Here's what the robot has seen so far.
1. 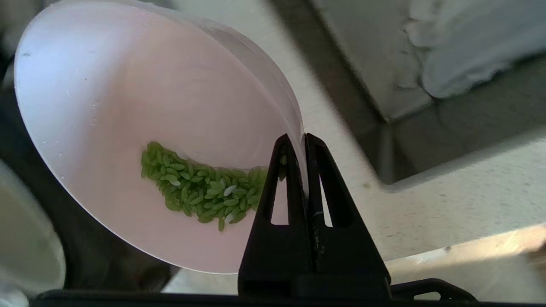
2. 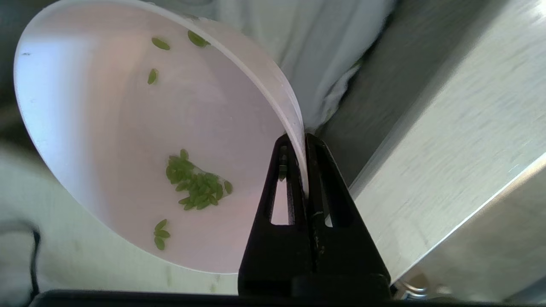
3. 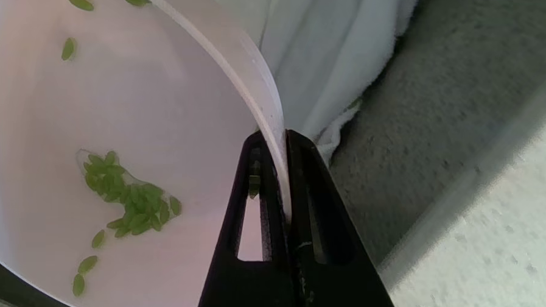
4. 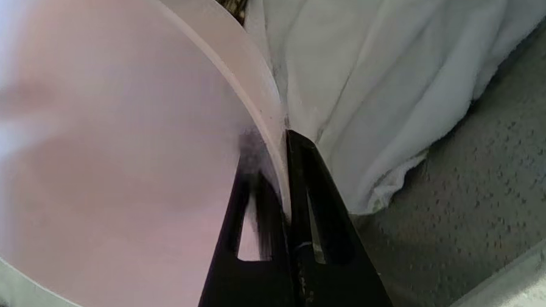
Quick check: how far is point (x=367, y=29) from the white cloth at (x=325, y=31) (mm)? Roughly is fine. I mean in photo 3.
Roughly 34 mm in a straight line.

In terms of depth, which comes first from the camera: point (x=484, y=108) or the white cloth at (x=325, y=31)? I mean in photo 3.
Point (x=484, y=108) is closest.

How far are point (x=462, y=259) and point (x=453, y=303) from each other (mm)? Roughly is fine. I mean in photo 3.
Close to 30 mm.

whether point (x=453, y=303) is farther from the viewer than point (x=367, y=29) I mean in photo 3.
no

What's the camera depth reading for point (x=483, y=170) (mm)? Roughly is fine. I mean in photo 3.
It's 176 mm away.

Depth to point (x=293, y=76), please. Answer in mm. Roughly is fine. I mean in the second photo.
About 381 mm from the camera.

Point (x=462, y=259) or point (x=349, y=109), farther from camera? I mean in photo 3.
Farther: point (x=349, y=109)

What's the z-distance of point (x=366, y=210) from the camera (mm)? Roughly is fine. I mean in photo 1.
Around 346 mm.

